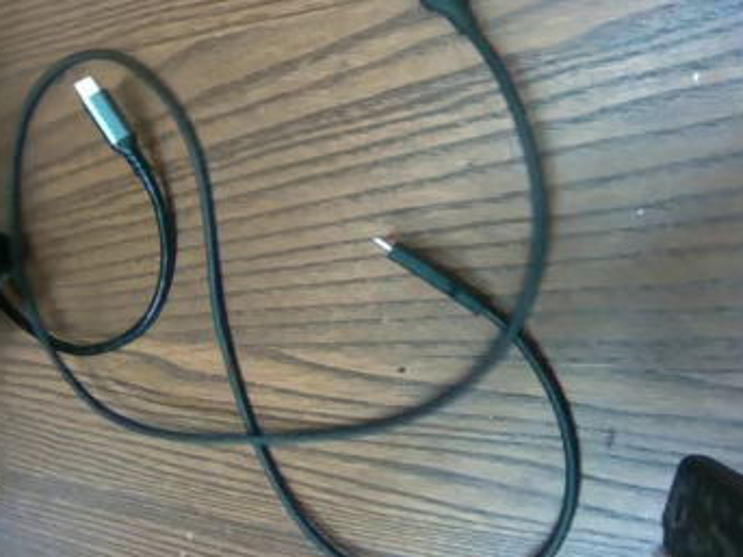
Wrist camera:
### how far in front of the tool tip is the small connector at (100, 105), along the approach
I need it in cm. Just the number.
21.3

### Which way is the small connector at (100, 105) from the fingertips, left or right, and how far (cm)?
9.5 left

